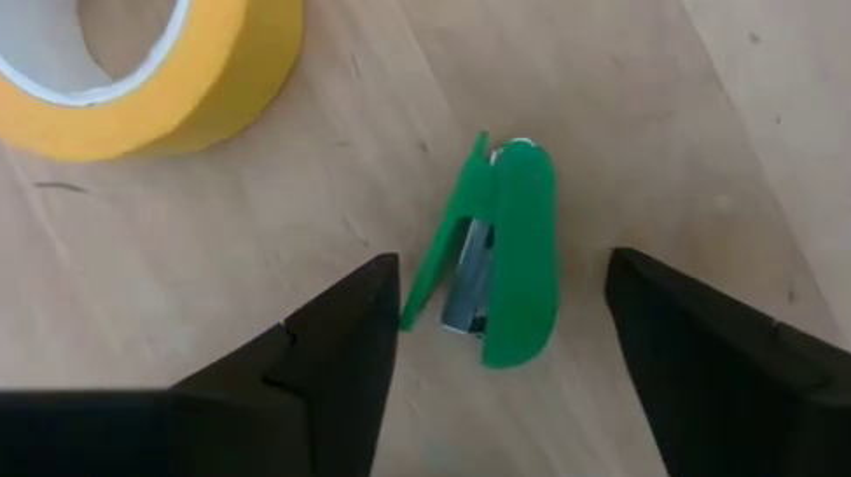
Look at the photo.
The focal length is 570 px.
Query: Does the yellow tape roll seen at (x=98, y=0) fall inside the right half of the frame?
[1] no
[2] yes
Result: 1
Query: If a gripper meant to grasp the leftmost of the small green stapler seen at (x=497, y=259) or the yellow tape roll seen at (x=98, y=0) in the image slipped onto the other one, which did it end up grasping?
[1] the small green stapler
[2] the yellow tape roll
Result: 1
